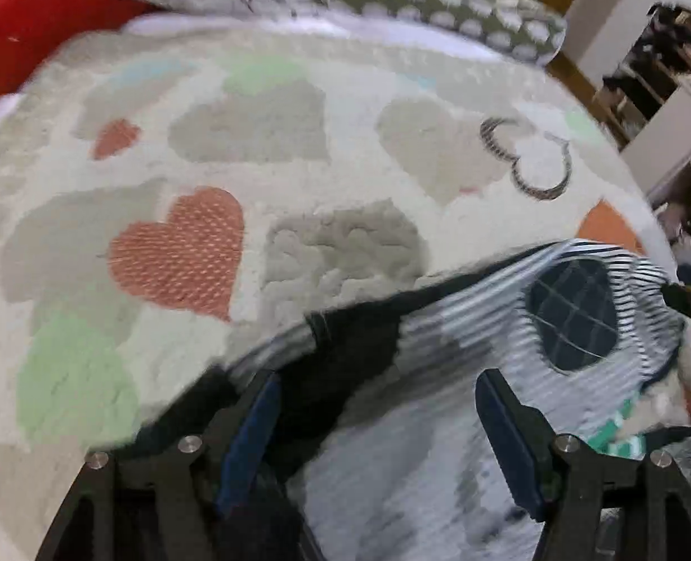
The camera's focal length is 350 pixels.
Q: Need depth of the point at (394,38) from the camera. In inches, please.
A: about 14.4 inches
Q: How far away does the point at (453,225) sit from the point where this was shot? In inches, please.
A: about 9.0 inches
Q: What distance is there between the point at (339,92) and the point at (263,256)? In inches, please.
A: about 7.0 inches
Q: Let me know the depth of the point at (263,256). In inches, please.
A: about 7.7 inches
